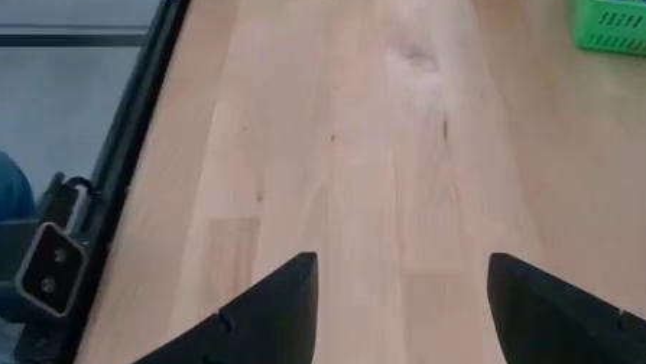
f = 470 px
Depth reading at pixel (42, 0), in cm? Answer in JSON.
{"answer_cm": 198.0}

Depth reading at pixel (305, 111), in cm? Answer in JSON.
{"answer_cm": 38.4}

Depth reading at pixel (172, 28), in cm? Answer in JSON.
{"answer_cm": 45.9}

